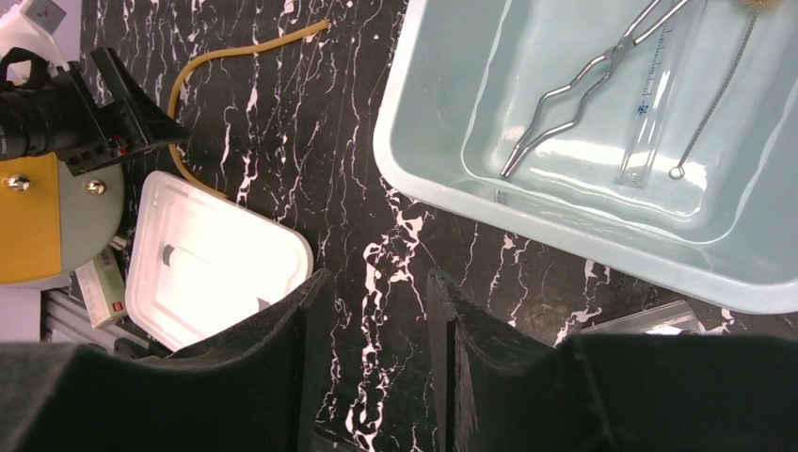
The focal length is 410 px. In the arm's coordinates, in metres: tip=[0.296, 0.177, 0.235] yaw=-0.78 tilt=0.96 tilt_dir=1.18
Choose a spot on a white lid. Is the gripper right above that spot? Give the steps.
White lid: at (220, 261)
Spot straight below the gripper: (513, 248)
Offset right in the image: about -0.354 m
Offset up in the image: about -0.023 m
Image right, in the arm's axes = (cos(yaw), sin(yaw)) = (cos(-0.78), sin(-0.78)) = (0.711, -0.703)
Image up, in the arm's axes = (-sin(yaw), cos(yaw)) = (0.703, 0.711)
Move = offset right * image right + offset up * image up = -0.354 * (0.711, -0.703) + (-0.023) * (0.703, 0.711) = (-0.268, 0.233) m
New position = tip + move = (0.296, 0.177) + (-0.268, 0.233) = (0.028, 0.410) m
Distance to move = sqrt((-0.268)^2 + 0.233^2) = 0.355 m
Lined up (within 0.02 m)? 0.355 >= 0.02, so no
